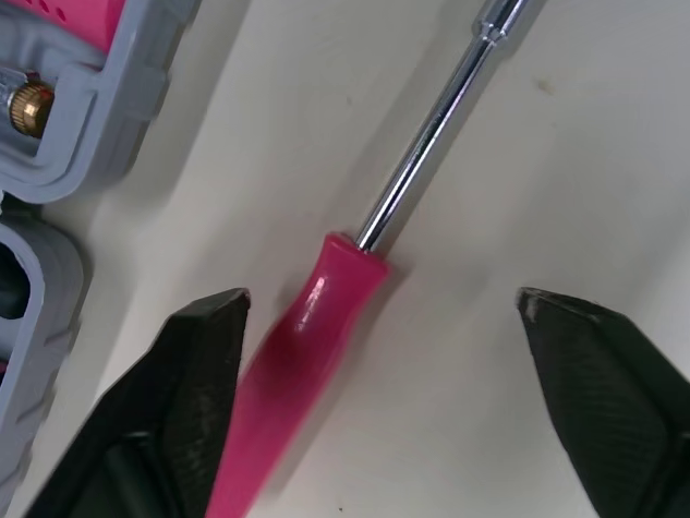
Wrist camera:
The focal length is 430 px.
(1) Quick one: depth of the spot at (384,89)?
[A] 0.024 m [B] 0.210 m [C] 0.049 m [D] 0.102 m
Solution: [D]
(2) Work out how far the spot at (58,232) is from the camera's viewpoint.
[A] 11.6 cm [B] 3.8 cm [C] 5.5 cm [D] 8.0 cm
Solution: [A]
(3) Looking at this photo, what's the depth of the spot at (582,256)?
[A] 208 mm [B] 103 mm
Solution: [B]
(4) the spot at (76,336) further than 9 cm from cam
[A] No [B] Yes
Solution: [B]
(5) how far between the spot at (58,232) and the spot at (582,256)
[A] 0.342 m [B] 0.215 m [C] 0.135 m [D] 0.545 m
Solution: [C]
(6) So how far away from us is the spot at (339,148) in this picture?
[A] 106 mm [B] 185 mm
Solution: [A]
